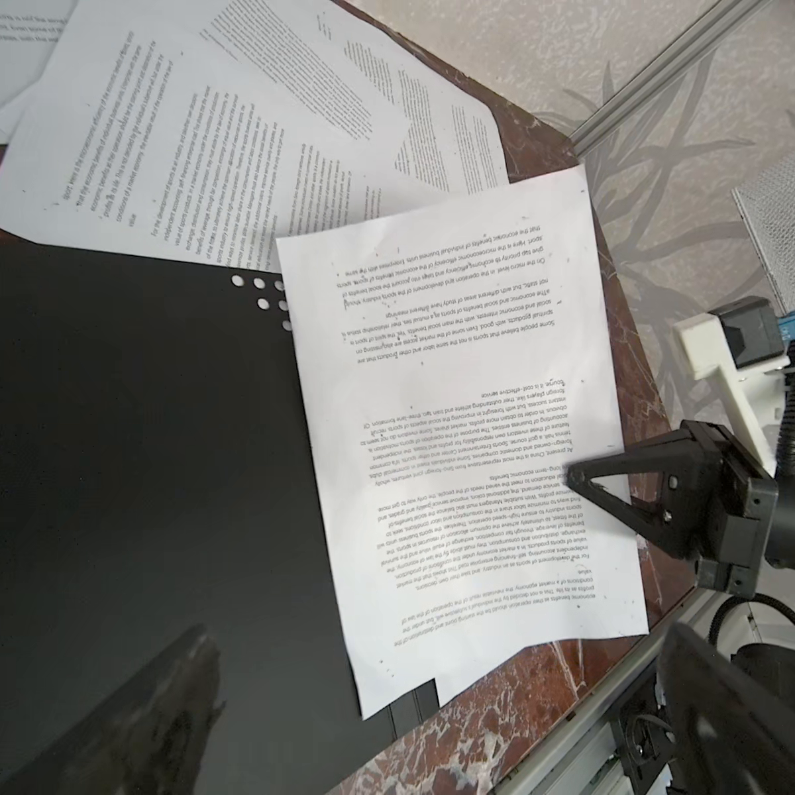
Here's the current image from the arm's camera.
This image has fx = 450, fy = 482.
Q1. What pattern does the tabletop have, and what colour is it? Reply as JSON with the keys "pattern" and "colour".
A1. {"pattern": "marbled", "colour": "reddish-brown"}

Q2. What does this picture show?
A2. A black robotic gripper reaches over printed sheets of paper lying on a reddish-brown marbled table beside a large flat black item.

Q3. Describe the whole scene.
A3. Several white pages of printed text are spread over a reddish-brown marbled table, some overlapping a large flat black item with a few round holes or dots near its edge. A black robotic gripper with a white part attached comes in from the right, over the edge of one page, and two dark, blurry finger shapes appear at the bottom of the view. The floor beyond the table is pale and has grey leaf-like shapes on it.

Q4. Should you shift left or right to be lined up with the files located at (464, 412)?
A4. right

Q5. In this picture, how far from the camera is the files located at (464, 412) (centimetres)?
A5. approximately 30.7 cm

